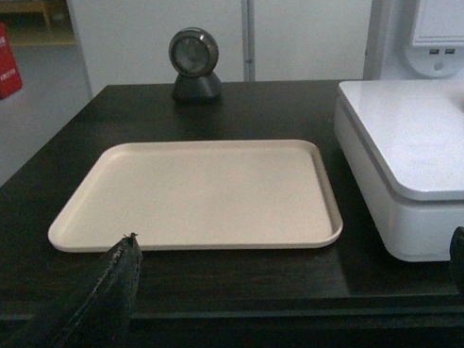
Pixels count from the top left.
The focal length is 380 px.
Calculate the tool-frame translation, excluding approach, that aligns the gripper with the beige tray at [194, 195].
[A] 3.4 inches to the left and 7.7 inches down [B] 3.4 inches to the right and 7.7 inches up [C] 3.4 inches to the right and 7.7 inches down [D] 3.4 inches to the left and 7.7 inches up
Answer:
[A]
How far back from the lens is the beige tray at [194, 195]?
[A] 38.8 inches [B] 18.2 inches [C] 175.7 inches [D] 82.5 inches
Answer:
[B]
